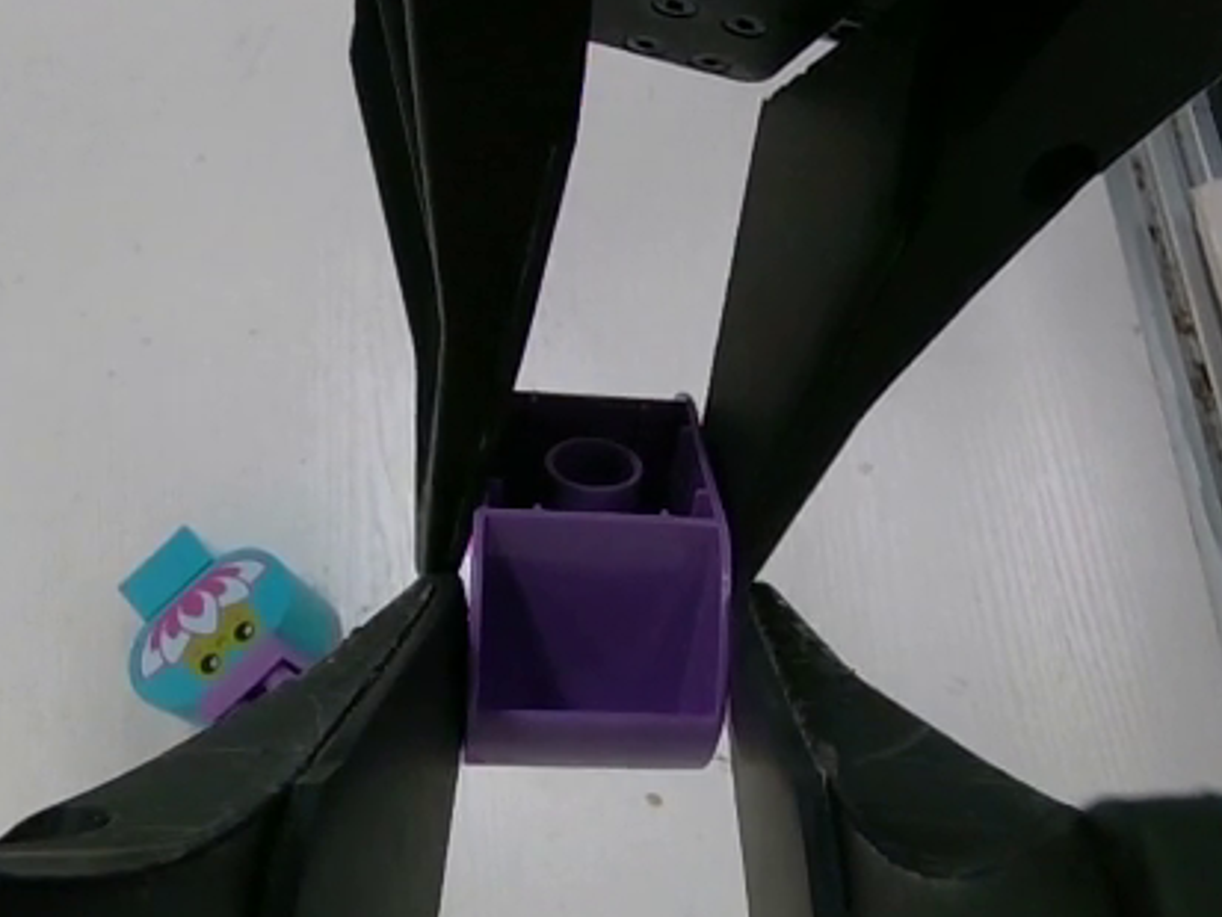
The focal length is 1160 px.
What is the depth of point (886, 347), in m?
0.135
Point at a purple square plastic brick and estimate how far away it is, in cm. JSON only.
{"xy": [599, 551], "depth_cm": 14.5}
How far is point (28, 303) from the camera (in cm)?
47.0
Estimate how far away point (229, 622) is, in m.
0.386
